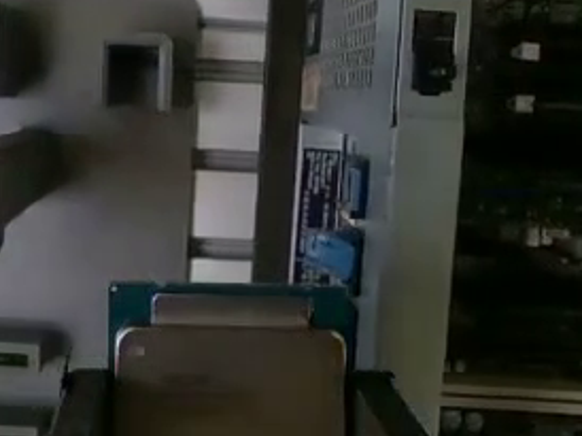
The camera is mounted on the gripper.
What distance is the spot at pixel (x=5, y=149) from the camera at?
about 25.8 cm
Estimate the distance between the camera and the spot at pixel (x=11, y=101).
about 34.9 cm
what is distance of the spot at pixel (x=249, y=218) to the camera
about 37.6 cm
